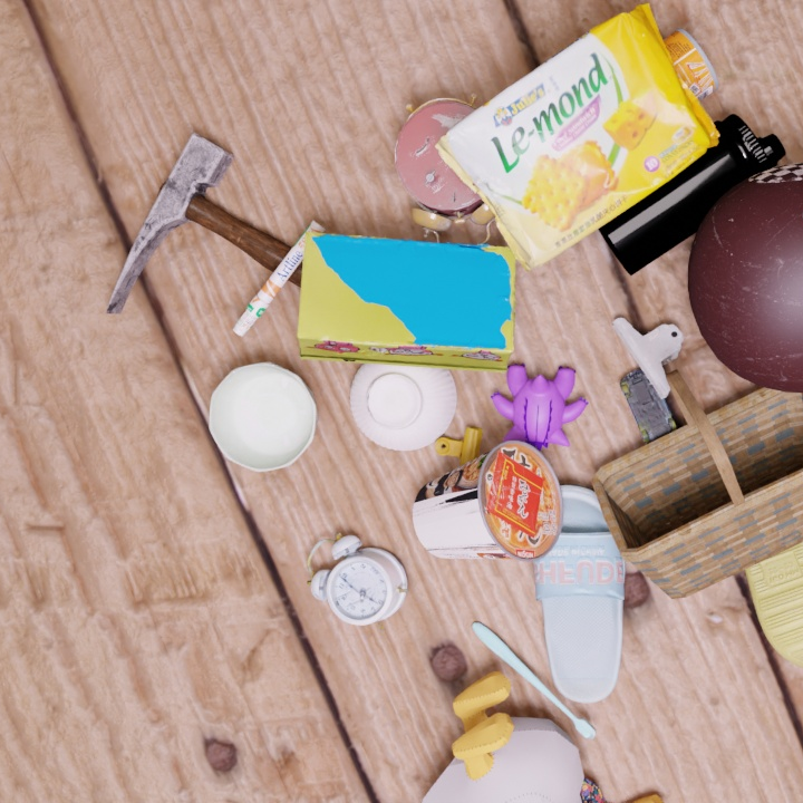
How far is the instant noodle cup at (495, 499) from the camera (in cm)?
107.0
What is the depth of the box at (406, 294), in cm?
106.0
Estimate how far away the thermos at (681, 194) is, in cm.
106.2
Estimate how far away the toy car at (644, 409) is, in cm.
110.9
